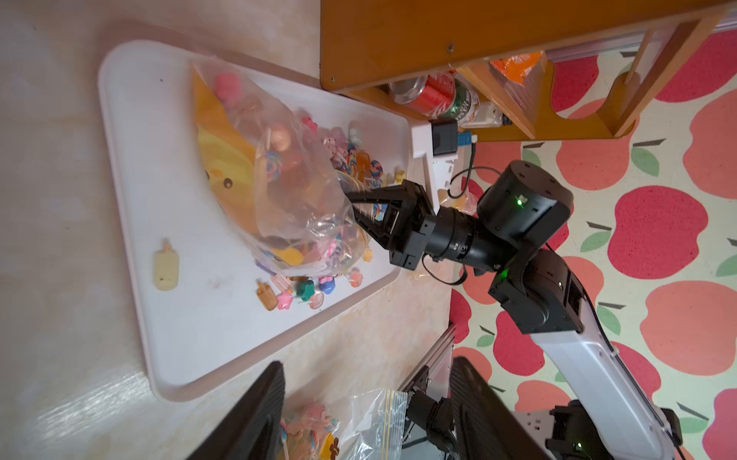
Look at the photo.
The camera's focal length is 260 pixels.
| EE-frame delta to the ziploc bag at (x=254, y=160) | 8 cm to the left, 4 cm up, 13 cm forward |
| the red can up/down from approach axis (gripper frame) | 8 cm up |
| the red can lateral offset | 8 cm to the right |
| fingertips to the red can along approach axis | 31 cm |
